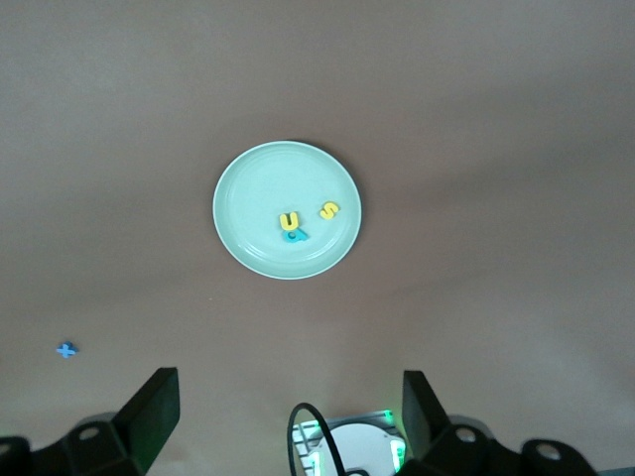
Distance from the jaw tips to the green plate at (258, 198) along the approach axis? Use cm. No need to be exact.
It's 37 centimeters.
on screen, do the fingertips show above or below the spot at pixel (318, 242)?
In the photo, the fingertips are below the spot at pixel (318, 242).
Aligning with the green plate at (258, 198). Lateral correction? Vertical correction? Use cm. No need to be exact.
7 centimeters left and 7 centimeters up, roughly.
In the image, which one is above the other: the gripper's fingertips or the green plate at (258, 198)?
The green plate at (258, 198) appears above the gripper's fingertips in the image.
